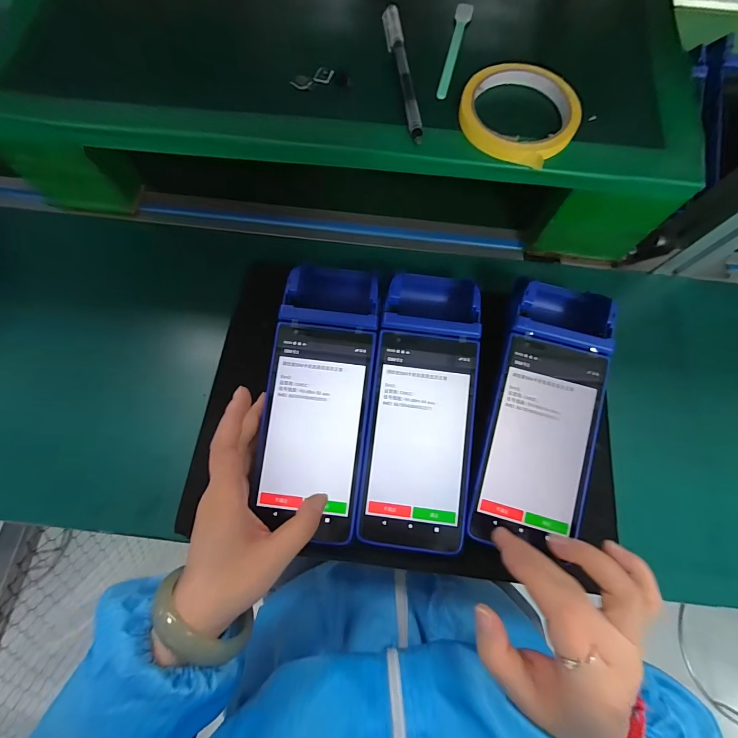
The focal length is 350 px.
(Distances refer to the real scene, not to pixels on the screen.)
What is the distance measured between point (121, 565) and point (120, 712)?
415mm

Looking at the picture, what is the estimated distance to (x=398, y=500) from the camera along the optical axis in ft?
0.852

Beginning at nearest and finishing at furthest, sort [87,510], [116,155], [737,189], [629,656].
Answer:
[629,656] < [737,189] < [116,155] < [87,510]

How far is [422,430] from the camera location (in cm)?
26.9

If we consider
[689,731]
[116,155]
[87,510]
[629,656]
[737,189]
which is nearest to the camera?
[629,656]

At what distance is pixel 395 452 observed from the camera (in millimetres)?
266

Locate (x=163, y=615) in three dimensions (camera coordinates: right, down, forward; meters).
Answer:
(-0.126, 0.151, 0.213)

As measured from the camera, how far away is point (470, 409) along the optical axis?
0.268 metres

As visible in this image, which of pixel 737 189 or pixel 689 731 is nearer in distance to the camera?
pixel 689 731

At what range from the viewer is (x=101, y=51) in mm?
365

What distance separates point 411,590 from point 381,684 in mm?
126

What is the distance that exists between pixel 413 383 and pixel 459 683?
0.190 meters

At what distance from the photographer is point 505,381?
273 millimetres

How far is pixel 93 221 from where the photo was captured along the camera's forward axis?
396 millimetres

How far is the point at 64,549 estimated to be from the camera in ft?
1.315

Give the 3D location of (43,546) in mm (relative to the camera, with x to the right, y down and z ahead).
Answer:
(-352, 192, 376)

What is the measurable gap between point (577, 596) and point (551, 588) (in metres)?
0.016

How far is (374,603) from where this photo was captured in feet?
1.020

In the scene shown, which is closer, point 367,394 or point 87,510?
point 367,394

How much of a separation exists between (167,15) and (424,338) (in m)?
0.473

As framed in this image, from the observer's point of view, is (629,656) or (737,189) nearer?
(629,656)

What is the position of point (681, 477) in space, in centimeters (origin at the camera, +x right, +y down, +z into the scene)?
(65.6, 22.9, 73.0)

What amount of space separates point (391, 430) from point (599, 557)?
14.9cm
